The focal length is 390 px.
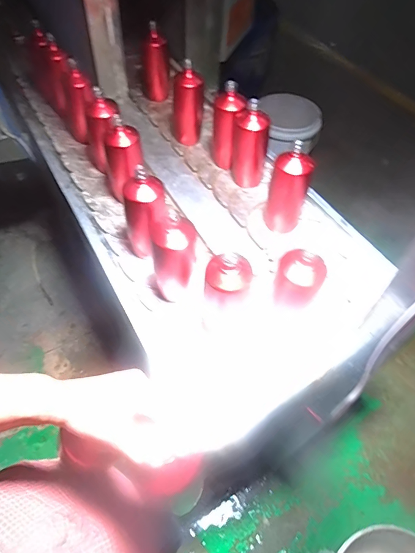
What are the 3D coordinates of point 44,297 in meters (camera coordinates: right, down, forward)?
(-0.659, 0.085, 1.580)

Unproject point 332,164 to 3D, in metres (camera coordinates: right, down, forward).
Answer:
(0.737, -0.662, 2.304)

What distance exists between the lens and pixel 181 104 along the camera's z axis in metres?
1.001

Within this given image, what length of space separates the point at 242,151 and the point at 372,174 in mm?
1615

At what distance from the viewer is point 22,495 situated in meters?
0.413

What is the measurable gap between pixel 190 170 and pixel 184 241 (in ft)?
1.402

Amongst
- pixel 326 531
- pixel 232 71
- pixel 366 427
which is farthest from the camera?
pixel 232 71

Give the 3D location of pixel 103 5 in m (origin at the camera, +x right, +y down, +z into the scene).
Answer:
(-0.263, -0.687, 0.992)

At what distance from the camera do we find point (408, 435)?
4.355 feet

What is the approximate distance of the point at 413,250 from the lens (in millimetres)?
392

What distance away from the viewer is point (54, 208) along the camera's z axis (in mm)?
1816

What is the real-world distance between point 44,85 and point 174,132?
41.3 cm

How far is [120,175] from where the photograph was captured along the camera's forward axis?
0.891 metres

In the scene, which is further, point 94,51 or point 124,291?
point 94,51

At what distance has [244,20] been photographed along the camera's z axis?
5.308 ft

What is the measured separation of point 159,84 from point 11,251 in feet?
3.445

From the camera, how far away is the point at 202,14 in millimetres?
1148

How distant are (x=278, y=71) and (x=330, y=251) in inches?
61.15

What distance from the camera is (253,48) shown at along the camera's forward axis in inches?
78.22

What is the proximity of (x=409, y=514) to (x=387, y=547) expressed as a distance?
228 millimetres

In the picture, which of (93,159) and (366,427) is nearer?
(93,159)

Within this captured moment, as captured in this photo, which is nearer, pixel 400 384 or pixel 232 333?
pixel 232 333

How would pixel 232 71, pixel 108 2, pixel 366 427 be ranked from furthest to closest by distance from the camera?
pixel 232 71
pixel 366 427
pixel 108 2
